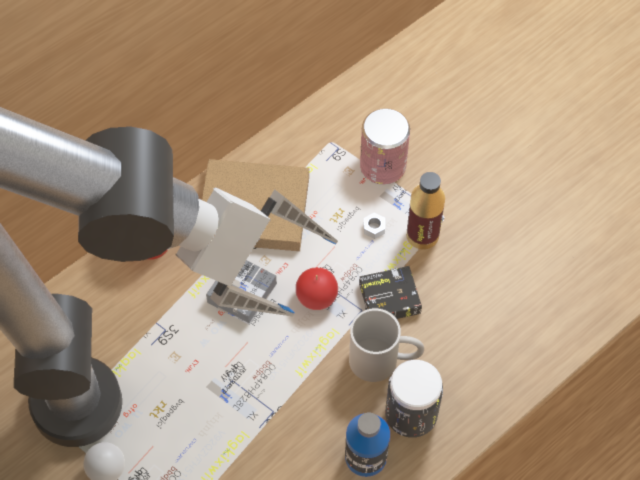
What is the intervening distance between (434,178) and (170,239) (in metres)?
0.615

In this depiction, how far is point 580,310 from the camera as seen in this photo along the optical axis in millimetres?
1930

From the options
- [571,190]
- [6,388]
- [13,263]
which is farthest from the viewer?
[571,190]

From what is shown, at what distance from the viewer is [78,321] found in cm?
166.6

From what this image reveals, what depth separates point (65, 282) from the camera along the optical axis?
1.951 metres

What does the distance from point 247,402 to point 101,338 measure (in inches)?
9.49

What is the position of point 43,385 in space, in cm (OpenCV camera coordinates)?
(-35.5, 18.7, 165.4)

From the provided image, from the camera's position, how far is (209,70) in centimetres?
249.5

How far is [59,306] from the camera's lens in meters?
1.610

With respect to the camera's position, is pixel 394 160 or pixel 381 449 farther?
pixel 394 160

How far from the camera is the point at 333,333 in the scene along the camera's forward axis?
1910 mm

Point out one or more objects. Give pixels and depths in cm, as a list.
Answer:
- box [391, 292]: 191.5 cm
- jar [413, 398]: 173.7 cm

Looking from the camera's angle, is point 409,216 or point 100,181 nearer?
point 100,181

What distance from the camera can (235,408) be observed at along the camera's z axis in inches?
72.83

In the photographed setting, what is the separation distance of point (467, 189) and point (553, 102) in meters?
0.227

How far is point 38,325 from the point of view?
5.112 feet

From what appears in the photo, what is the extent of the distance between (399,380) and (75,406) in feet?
1.456

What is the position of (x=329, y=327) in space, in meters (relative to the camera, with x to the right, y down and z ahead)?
(0.014, 0.130, 1.914)
